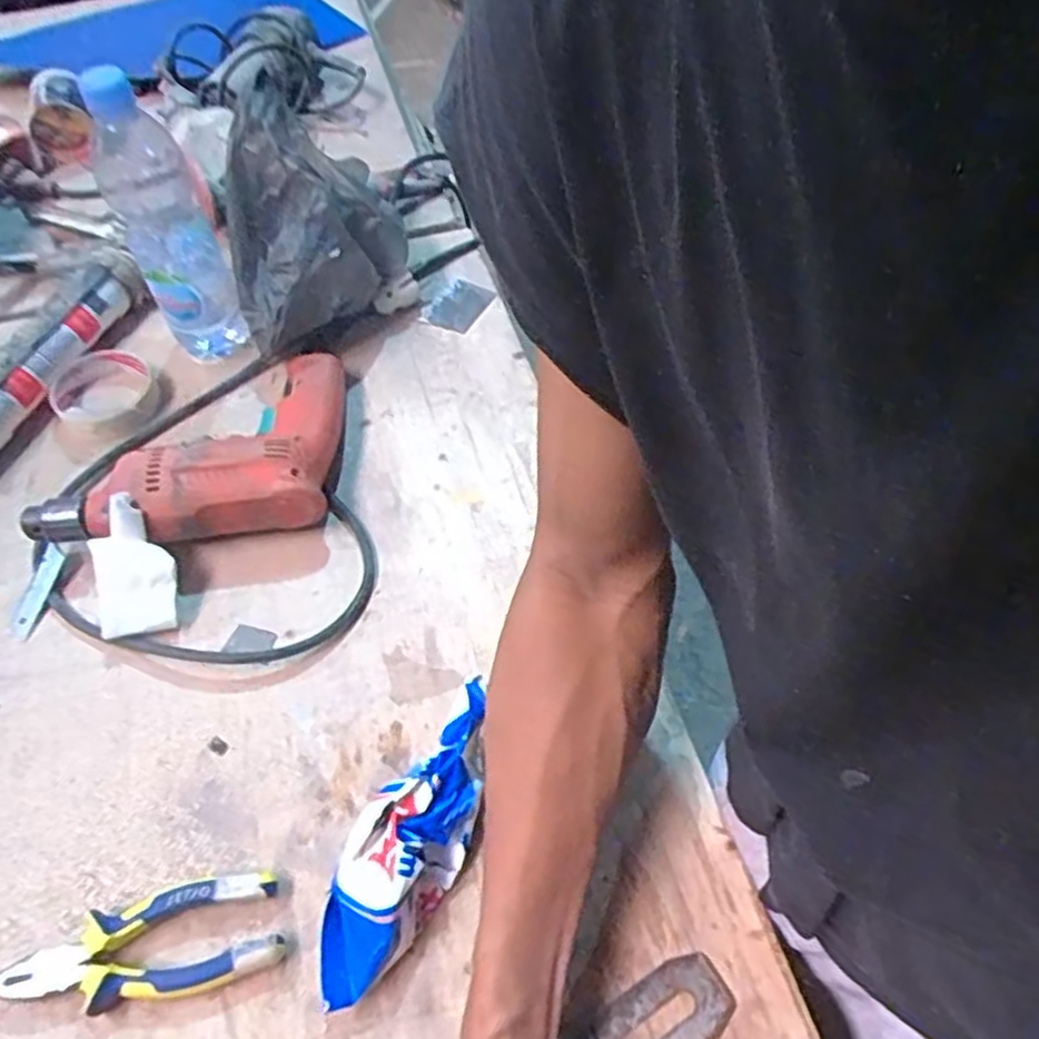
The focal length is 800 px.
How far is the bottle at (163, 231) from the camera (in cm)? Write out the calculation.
Edge pixels: (91, 67), (231, 355)
True span ~ 25.4 cm
Apparent span = sqrt((231 - 91)**2 + (355 - 67)**2) = 320 px
Depth = focal length * true span / apparent span = 800 * 25.4 / 320 = 63.5 cm
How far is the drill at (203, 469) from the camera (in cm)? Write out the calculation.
Edge pixels: (30, 538), (341, 361)
True span ~ 28.4 cm
Apparent span = sqrt((341 - 30)**2 + (538 - 361)**2) = 358 px
Depth = focal length * true span / apparent span = 800 * 28.4 / 358 = 63.5 cm
